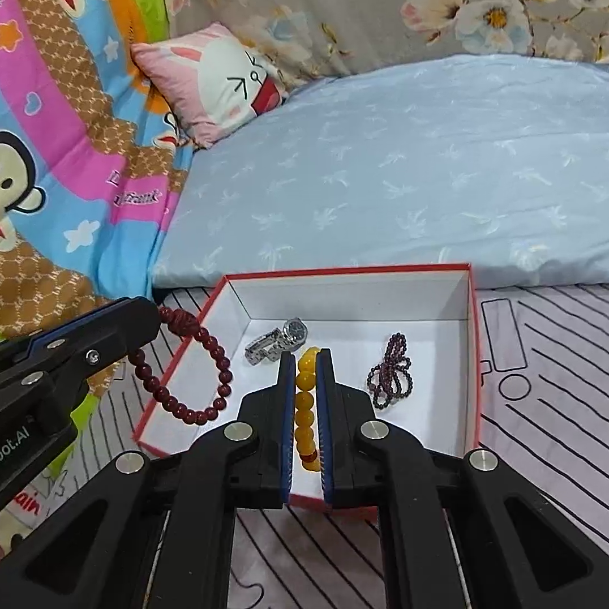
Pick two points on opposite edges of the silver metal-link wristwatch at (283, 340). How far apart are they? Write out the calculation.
Real size ≈ 6.5 cm
Edge pixels: (247, 361), (306, 327)
Apparent size = √((306 − 247)² + (361 − 327)²) = 68 px
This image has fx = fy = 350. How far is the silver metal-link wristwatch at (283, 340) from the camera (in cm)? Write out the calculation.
Depth = focal length × real size / apparent size = 350 × 6.5 / 68 = 33.5 cm
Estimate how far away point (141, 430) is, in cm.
22.5
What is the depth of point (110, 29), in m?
0.542
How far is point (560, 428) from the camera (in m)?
0.184
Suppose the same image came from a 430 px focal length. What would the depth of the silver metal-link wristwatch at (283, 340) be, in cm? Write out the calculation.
Depth = focal length × real size / apparent size = 430 × 6.5 / 68 = 41.1 cm
